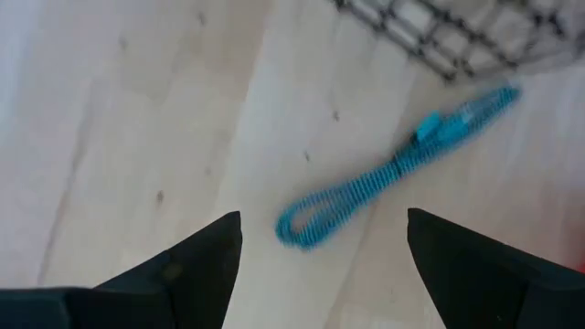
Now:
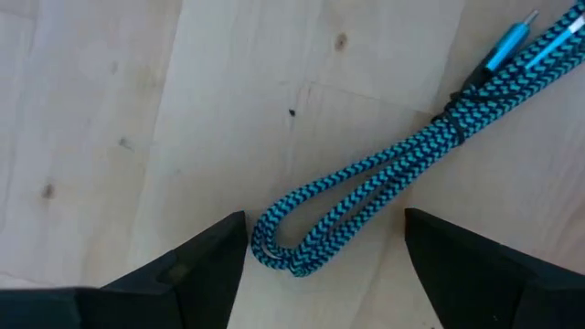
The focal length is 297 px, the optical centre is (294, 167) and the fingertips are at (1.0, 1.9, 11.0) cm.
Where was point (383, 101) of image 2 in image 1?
[359, 148]
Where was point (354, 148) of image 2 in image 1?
[341, 174]
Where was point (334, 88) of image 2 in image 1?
[331, 140]
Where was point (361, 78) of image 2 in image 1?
[347, 135]
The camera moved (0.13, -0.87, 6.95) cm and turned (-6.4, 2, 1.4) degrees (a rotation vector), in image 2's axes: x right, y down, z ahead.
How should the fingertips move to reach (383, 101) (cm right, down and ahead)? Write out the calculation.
Same point in image 1: (359, 148)
Lens distortion: small
With the camera's turn undone = (359, 148) rotated by (6.4, -2, -1.4) degrees = (348, 113)
Parallax in x = 348 − 383 = -35 px
Pixels from centre = 348 − 294 = 54 px
Depth = (focal length × move right − pixels from centre × move ahead) ÷ parallax = (297 × 0.13 − 54 × 6.95) ÷ (-35) = (38.61 − 375.3) ÷ (-35) = -336.69 ÷ (-35) = 9.6 cm
Right of the camera = (x − centre x) × depth ÷ focal length = (383 − 294) × 9.6 ÷ 297 = 2.9 cm
Down from the camera = (y − centre y) × depth ÷ focal length = (101 − 167) × 9.6 ÷ 297 = -2.1 cm
From the fingertips = (right, down, depth) − fingertips = (2.9, -2.1, 9.6) − (1.0, 1.9, 11.0) = (1.9, -4.0, -1.4) cm
Between the fingers? no
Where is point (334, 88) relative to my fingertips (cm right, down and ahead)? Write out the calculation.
Same point in image 1: (331, 140)
Lens distortion: small
With the camera's turn undone = (331, 140) rotated by (6.4, -2, -1.4) degrees = (320, 105)
Parallax in y = 105 − 88 = 17 px
Pixels from centre = 105 − 167 = -62 px
Depth = (focal length × move down − pixels from centre × move ahead) ÷ parallax = (297 × (-0.87) − (-62) × 6.95) ÷ 17 = (-258.39 − (-430.9)) ÷ 17 = 172.51 ÷ 17 = 10.1 cm
Right of the camera = (x − centre x) × depth ÷ focal length = (334 − 294) × 10.1 ÷ 297 = 1.4 cm
Down from the camera = (y − centre y) × depth ÷ focal length = (88 − 167) × 10.1 ÷ 297 = -2.7 cm
From the fingertips = (right, down, depth) − fingertips = (1.4, -2.7, 10.1) − (1.0, 1.9, 11.0) = (0.4, -4.6, -0.9) cm
Between the fingers? no
